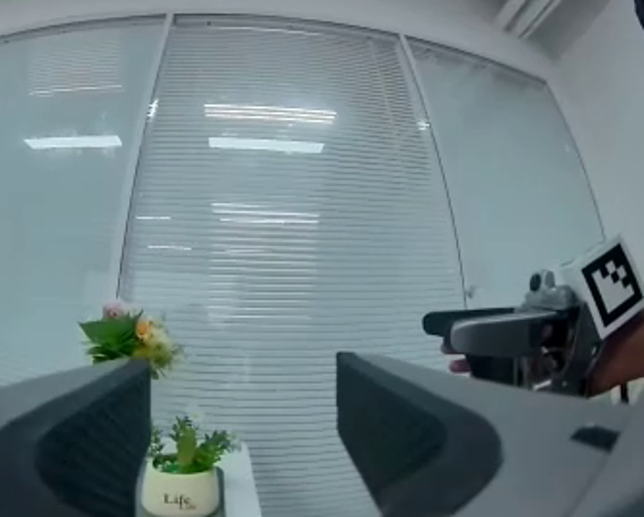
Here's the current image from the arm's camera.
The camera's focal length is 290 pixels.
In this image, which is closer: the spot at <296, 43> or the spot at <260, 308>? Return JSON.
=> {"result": "spot at <260, 308>"}
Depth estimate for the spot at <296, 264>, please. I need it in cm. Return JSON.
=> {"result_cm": 82.6}
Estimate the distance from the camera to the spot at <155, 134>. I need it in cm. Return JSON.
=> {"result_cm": 77.2}
